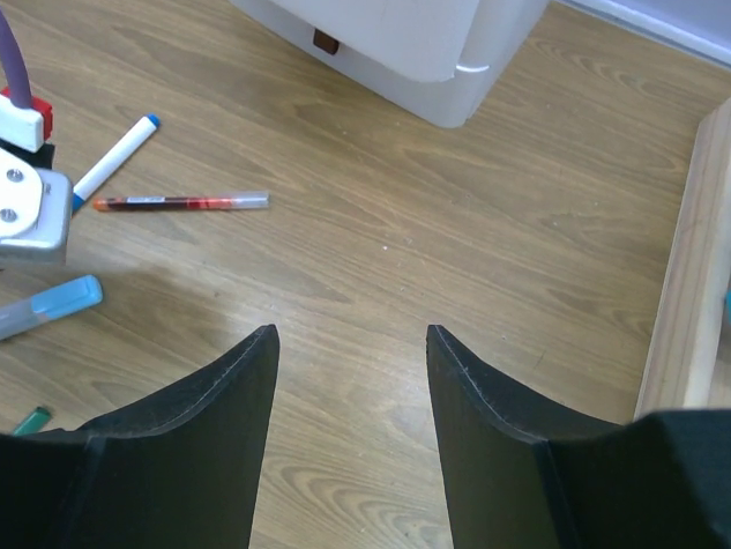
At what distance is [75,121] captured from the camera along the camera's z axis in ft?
1.295

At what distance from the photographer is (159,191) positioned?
382mm

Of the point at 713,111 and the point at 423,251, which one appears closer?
the point at 423,251

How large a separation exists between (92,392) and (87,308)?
6.5 centimetres

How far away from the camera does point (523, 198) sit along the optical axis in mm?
400

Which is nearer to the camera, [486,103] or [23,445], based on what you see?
[23,445]

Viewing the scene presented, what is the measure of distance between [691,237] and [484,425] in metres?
0.393

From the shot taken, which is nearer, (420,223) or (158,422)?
(158,422)

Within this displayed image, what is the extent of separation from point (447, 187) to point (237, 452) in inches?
13.13

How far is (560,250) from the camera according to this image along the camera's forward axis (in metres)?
0.389

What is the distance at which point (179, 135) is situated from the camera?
15.62 inches

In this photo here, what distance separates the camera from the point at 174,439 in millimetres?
71

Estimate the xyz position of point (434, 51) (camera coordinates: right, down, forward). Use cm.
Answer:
(3.5, -11.2, 22.8)

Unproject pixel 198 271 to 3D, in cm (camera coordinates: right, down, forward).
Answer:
(-13.5, -0.3, 36.5)

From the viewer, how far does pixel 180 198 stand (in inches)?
14.72

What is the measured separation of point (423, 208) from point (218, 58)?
0.781 feet

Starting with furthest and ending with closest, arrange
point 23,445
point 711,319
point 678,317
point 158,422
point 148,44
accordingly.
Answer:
point 148,44, point 678,317, point 711,319, point 158,422, point 23,445

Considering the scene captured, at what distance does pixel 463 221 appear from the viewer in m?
0.391

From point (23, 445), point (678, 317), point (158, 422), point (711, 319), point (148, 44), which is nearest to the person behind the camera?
point (23, 445)

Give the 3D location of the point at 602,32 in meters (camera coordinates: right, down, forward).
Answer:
(0.242, -0.246, 0.457)

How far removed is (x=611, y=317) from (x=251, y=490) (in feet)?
1.152

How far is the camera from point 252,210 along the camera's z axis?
0.382m

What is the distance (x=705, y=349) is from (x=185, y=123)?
451mm
